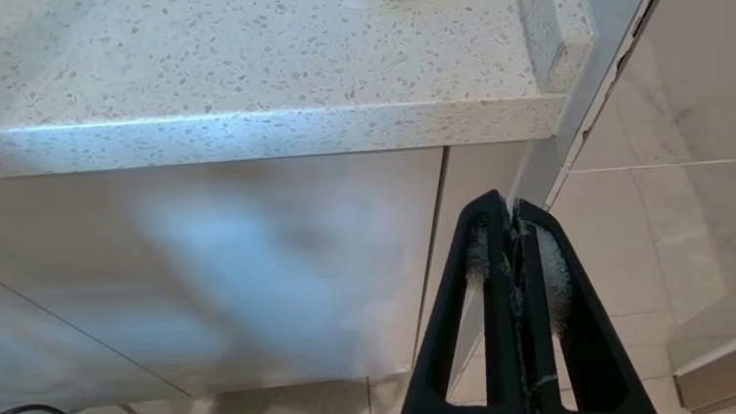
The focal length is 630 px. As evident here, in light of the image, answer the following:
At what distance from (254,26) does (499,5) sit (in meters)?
0.122

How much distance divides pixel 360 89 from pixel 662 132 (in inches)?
6.12

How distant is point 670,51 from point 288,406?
36.85 inches

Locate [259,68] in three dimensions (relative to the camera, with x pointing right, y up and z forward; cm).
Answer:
(-4.9, 6.4, 30.5)

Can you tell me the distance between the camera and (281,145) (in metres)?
0.316

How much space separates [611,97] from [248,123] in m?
0.166

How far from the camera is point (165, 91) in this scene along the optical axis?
0.301m

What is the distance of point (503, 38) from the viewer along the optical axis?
0.310 meters

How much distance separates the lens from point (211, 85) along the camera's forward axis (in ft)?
0.989

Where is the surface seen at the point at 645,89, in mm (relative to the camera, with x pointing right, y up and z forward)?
(125, 53, 275)

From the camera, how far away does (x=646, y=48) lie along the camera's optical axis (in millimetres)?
248

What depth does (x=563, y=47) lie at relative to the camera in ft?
0.912

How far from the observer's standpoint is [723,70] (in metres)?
0.265

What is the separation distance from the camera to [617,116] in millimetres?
294

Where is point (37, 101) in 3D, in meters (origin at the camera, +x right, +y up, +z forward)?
(-0.144, 0.046, 0.301)

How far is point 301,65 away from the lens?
0.305m

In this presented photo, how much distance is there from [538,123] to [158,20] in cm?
18.9

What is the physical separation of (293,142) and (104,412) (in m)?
0.918
